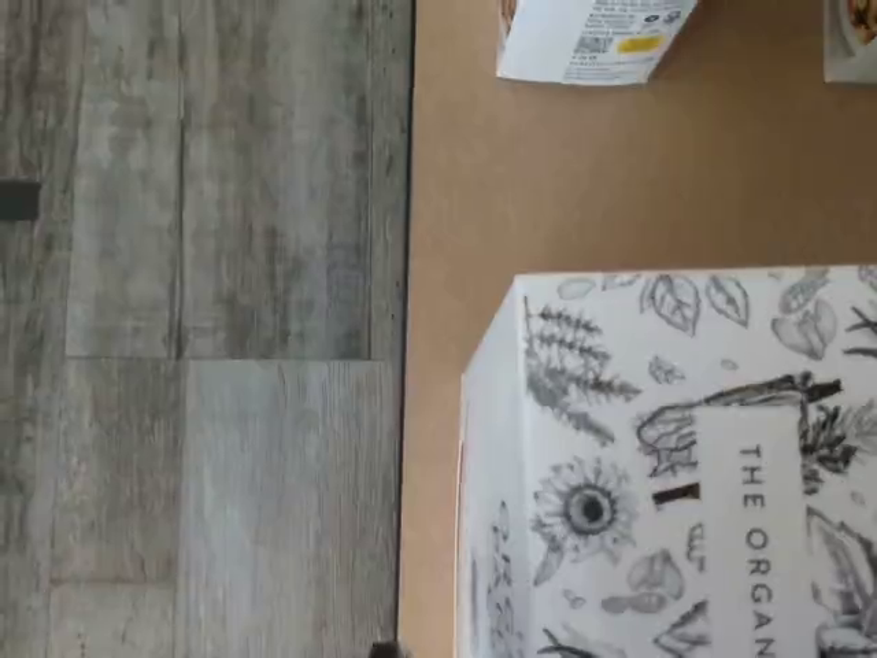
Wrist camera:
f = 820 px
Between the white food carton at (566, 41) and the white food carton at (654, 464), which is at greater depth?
white food carton at (566, 41)
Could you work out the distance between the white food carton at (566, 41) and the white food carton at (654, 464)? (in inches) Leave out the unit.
8.0
